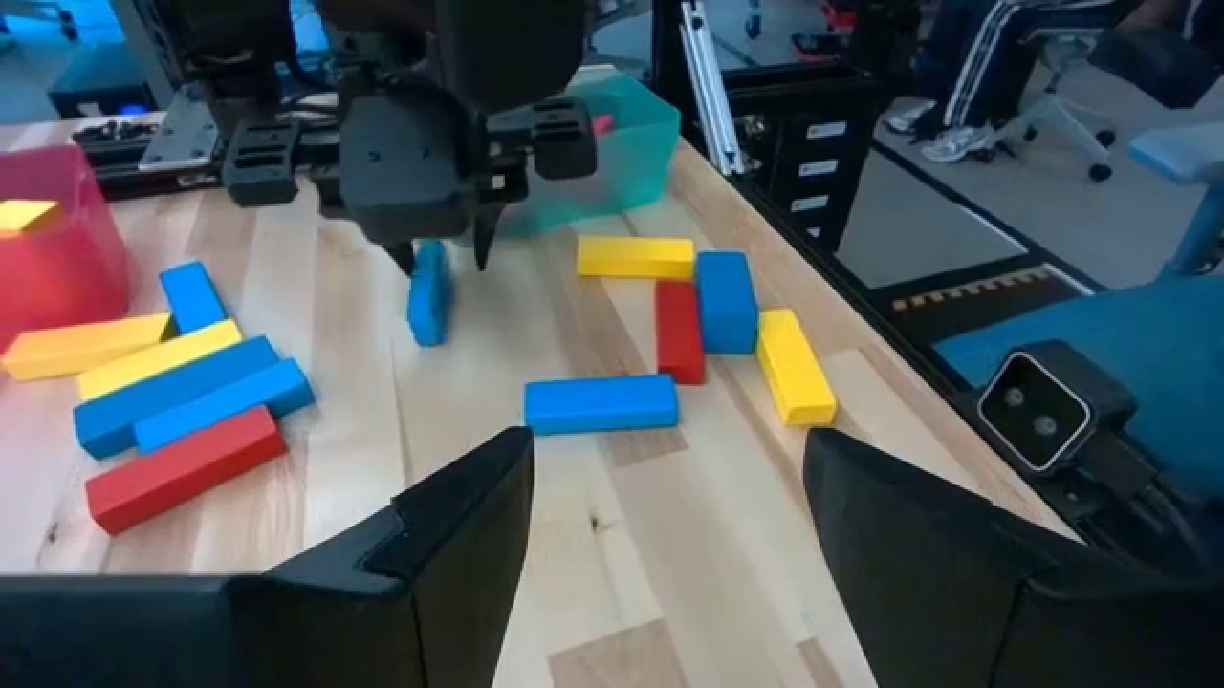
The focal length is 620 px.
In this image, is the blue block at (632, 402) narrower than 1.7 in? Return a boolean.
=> True
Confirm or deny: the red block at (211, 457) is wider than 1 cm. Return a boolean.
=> True
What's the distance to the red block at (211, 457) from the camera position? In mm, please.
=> 277 mm.
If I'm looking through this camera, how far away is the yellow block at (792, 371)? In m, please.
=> 0.320 m.
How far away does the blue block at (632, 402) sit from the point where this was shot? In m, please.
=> 0.304 m.
